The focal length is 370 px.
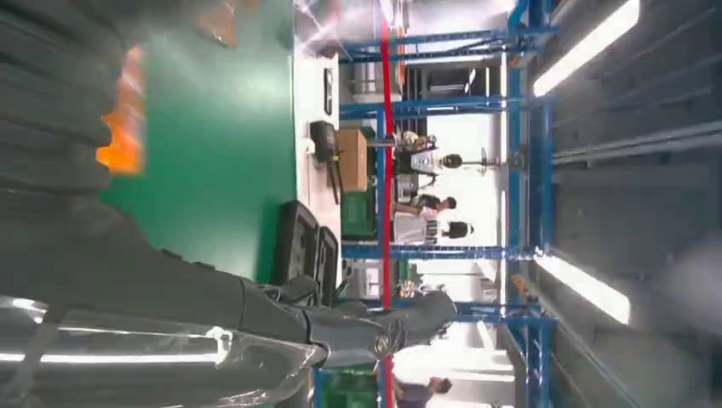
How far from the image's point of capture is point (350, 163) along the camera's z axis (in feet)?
4.36

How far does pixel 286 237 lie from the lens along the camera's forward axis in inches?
33.55

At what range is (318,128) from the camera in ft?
3.81
